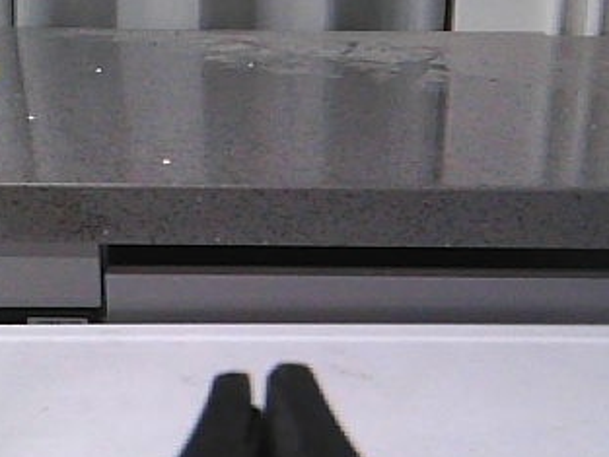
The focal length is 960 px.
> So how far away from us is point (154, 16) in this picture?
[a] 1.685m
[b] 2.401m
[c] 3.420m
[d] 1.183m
[d] 1.183m
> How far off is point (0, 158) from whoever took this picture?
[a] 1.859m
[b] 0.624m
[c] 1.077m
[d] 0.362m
[b] 0.624m
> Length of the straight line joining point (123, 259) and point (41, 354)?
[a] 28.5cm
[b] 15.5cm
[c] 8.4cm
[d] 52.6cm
[c] 8.4cm
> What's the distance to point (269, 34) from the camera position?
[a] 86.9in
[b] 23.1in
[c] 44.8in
[c] 44.8in
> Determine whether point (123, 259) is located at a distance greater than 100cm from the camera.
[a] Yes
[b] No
[b] No
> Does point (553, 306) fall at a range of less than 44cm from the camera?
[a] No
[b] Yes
[a] No
